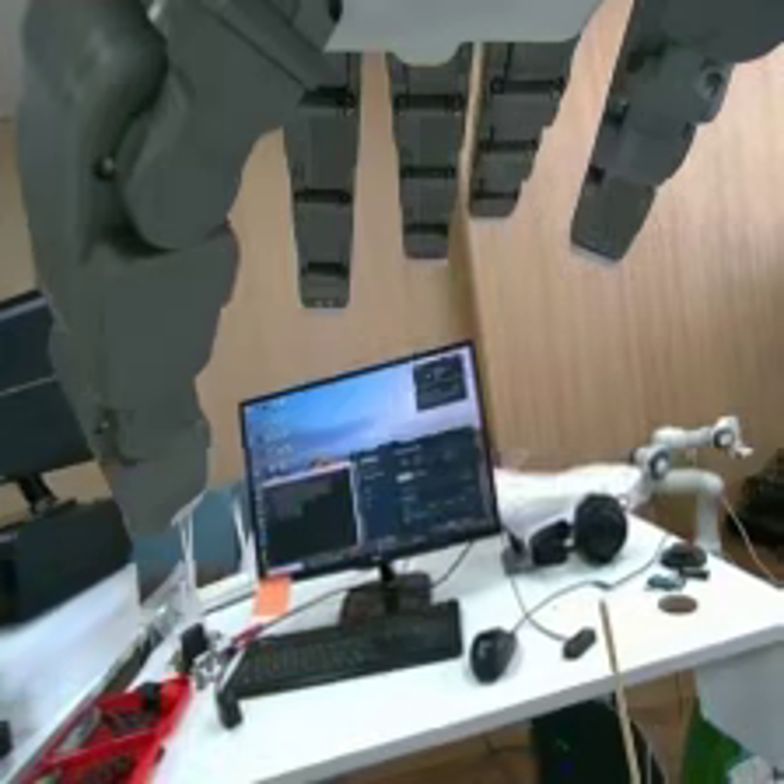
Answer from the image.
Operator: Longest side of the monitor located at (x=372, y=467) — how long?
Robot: 527 millimetres.
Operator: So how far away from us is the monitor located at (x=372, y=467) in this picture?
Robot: 1040 millimetres.
